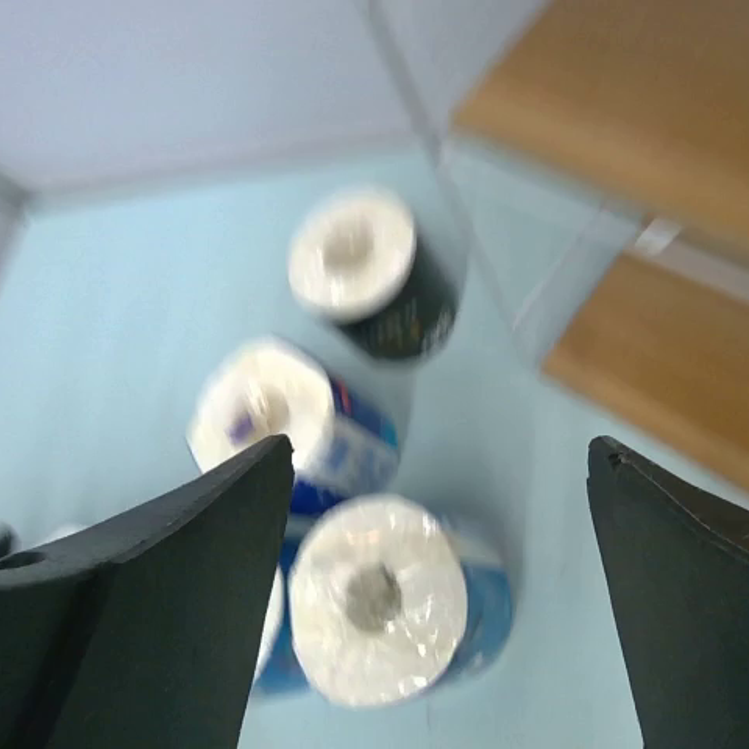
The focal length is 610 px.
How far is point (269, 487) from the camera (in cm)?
13.1
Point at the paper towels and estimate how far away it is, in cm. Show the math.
Location: (379, 603)
Opposite edges: (294, 637), (489, 552)
Apparent size = √((489 − 294)² + (637 − 552)²) = 213 px
Real size ≈ 12.3 cm
Distance from the camera = focal length × real size / apparent size = 610 × 12.3 / 213 = 35.2 cm
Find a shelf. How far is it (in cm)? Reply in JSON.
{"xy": [731, 398], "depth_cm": 39.2}
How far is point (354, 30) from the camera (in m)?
0.494
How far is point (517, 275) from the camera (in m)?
0.477
